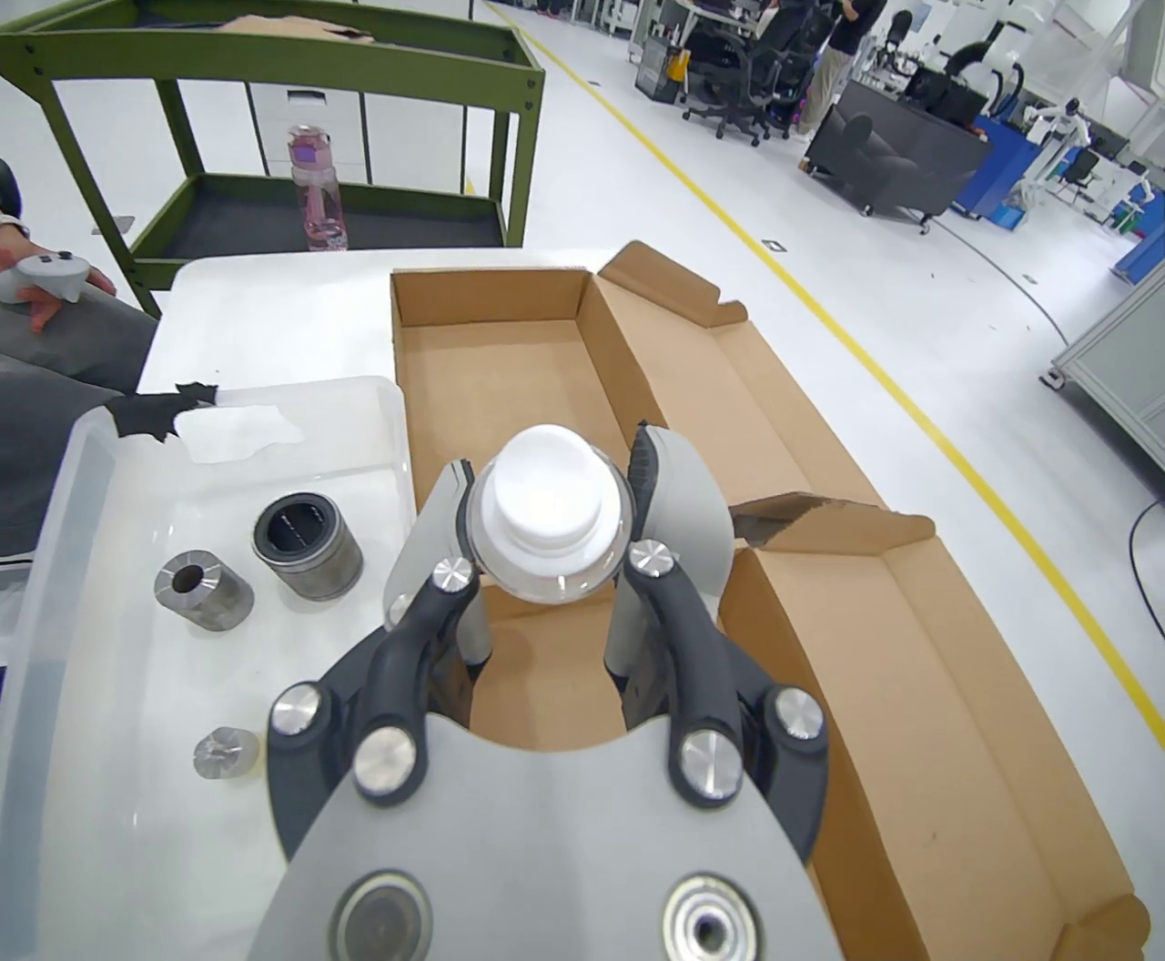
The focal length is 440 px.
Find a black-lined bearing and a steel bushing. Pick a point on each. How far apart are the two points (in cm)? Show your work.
Black-lined bearing: pixel (307, 552), depth ≈ 25.9 cm
Steel bushing: pixel (202, 592), depth ≈ 25.4 cm
Offset across the image ≈ 6.9 cm
Depth offset = 25.9 - 25.4 = 0.5 cm
Straight-line distance = sqrt(offset across the image^2 + depth offset^2) = sqrt(6.9^2 + 0.5^2) = 6.9 cm
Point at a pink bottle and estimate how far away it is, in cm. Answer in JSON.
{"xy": [315, 190], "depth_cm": 74.6}
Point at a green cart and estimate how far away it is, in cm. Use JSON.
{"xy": [275, 54], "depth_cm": 49.6}
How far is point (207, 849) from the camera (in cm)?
22.2
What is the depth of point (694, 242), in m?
2.041
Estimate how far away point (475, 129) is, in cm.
241.4
